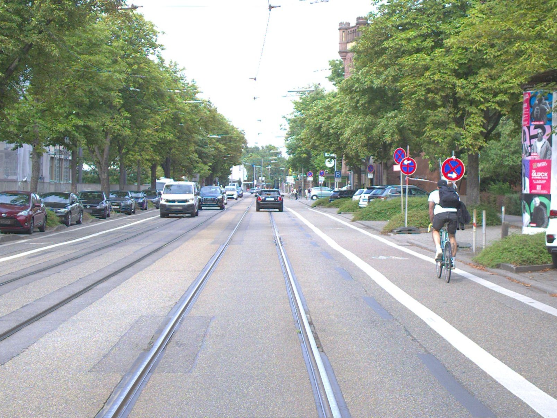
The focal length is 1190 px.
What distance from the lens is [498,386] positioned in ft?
30.6

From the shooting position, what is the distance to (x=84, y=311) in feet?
47.1

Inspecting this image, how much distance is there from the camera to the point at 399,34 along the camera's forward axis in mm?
44135

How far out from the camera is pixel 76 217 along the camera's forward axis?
50.4 m

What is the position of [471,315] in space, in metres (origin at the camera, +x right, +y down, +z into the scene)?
(2.36, 1.29, 14.61)

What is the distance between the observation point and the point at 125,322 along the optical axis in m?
13.2

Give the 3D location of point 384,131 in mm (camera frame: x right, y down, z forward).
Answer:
(6180, -4476, 69614)

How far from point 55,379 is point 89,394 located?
31.0 inches

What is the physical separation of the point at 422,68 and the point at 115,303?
97.7 feet

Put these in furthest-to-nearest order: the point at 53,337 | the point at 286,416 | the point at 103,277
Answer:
the point at 103,277
the point at 53,337
the point at 286,416

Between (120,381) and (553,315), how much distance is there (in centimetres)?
740

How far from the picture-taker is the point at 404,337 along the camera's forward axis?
1232cm

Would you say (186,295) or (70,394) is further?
(186,295)

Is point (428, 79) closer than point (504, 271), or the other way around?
point (504, 271)

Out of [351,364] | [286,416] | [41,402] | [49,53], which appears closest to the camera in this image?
[286,416]

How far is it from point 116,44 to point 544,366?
4865 cm

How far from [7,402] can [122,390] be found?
35.4 inches

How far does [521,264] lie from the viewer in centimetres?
2268

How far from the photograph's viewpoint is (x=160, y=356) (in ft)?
34.5

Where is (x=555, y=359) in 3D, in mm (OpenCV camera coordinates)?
(2557, 1377, 11049)

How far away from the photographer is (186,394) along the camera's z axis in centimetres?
873

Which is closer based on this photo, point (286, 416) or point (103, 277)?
point (286, 416)

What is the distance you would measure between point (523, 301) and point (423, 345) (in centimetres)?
535
